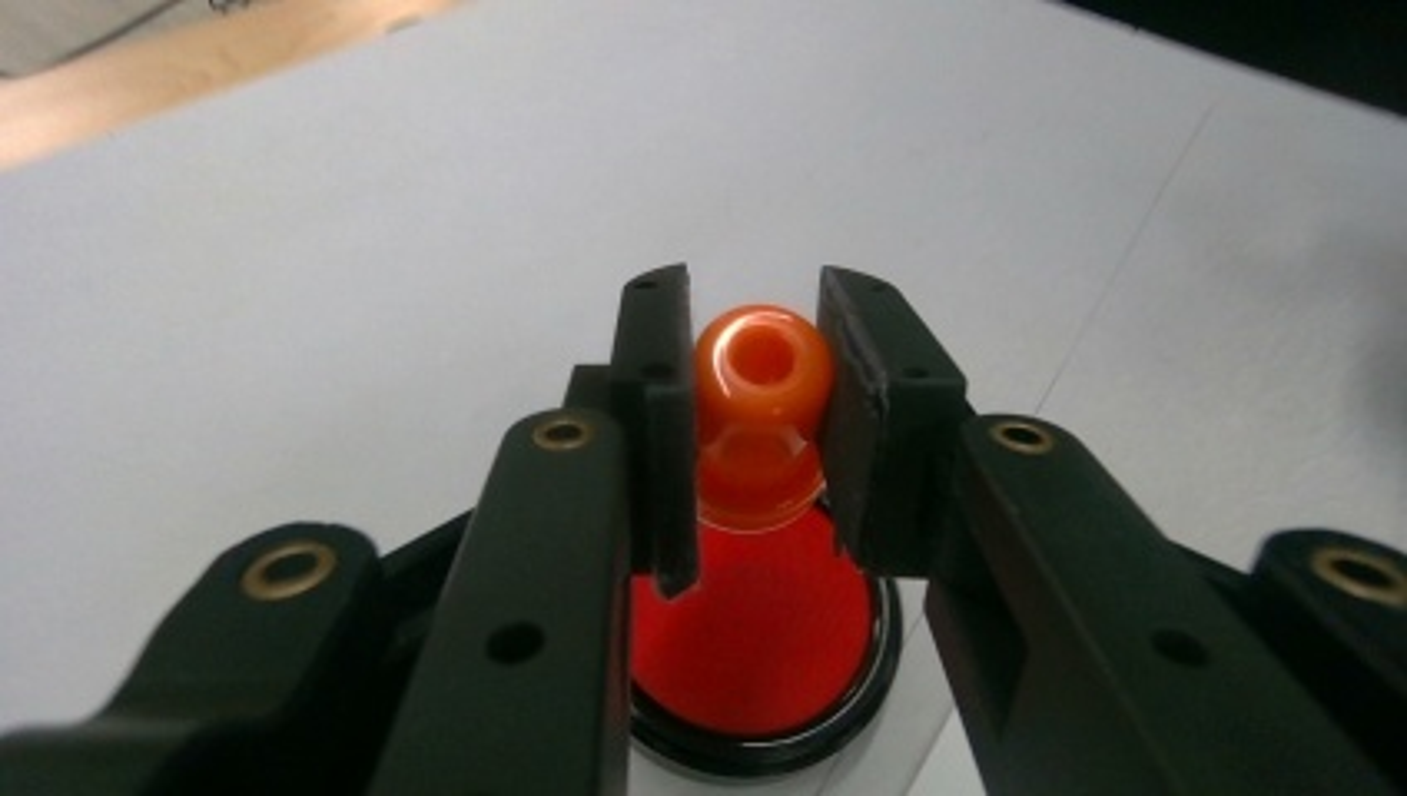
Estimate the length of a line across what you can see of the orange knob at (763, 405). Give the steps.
Actual size ≈ 3.2 cm
Edge pixels: (763, 306), (763, 529)
Size in the image = 529 − 306 = 223 px
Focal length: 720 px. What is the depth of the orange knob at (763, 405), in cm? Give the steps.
Distance = focal length × actual size / size in the image = 720 × 3.2 / 223 = 10.3 cm
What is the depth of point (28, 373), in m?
0.18
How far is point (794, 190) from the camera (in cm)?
25.9
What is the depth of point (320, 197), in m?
0.23
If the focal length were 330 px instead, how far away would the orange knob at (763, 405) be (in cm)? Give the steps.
Distance = focal length × actual size / size in the image = 330 × 3.2 / 223 = 4.7 cm
